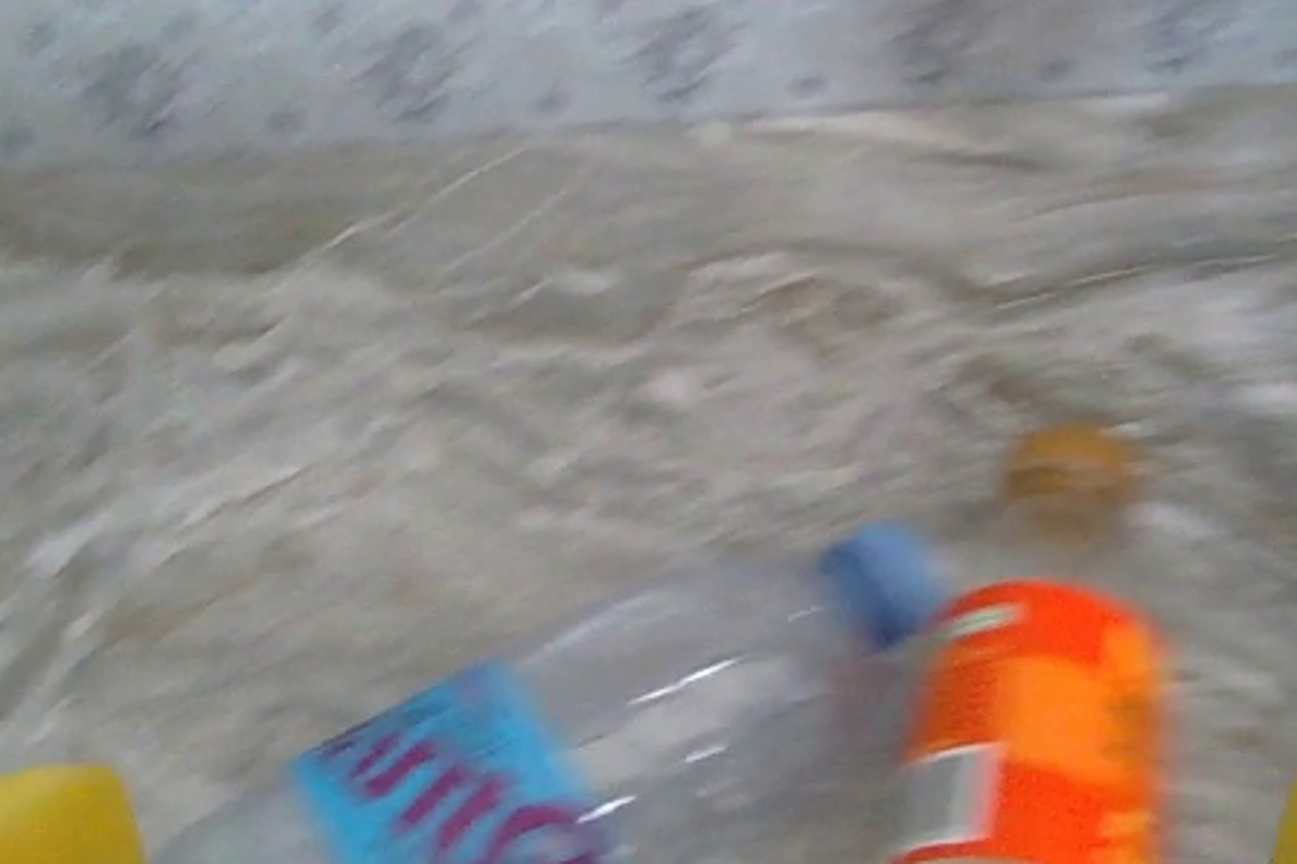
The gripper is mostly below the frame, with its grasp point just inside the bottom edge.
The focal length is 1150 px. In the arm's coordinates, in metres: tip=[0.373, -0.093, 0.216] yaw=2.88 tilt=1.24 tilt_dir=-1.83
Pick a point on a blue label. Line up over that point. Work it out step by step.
Blue label: at (469, 853)
Spot straight below the gripper: below the picture
Gap right in the picture ≈ -0.045 m
Gap up in the picture ≈ 0.054 m
Picture right, in the arm's axes = (cos(yaw), sin(yaw)) = (cos(2.88), sin(2.88)) = (-0.966, 0.259)
Picture up, in the arm's axes = (-sin(yaw), cos(yaw)) = (-0.259, -0.966)
Move = gap right × picture right + gap up × picture up = -0.045 × (-0.966, 0.259) + 0.054 × (-0.259, -0.966) = (0.029, -0.064) m
New position = tip + move = (0.373, -0.093) + (0.029, -0.064) = (0.402, -0.157) m
Length of the move = √(0.029² + (-0.064)²) = 0.070 m
Lined up to begin with (within 0.02 m)? 0.070 ≥ 0.02, so no
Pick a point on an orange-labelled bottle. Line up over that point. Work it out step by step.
Orange-labelled bottle: at (1036, 752)
Spot straight below the gripper: below the picture
Gap right in the picture ≈ 0.072 m
Gap up in the picture ≈ 0.081 m
Picture right, in the arm's axes = (cos(yaw), sin(yaw)) = (cos(2.88), sin(2.88)) = (-0.966, 0.259)
Picture up, in the arm's axes = (-sin(yaw), cos(yaw)) = (-0.259, -0.966)
Move = gap right × picture right + gap up × picture up = 0.072 × (-0.966, 0.259) + 0.081 × (-0.259, -0.966) = (-0.091, -0.060) m
New position = tip + move = (0.373, -0.093) + (-0.091, -0.060) = (0.282, -0.153) m
Length of the move = √((-0.091)² + (-0.060)²) = 0.109 m
Lined up to begin with (within 0.02 m)? 0.109 ≥ 0.02, so no
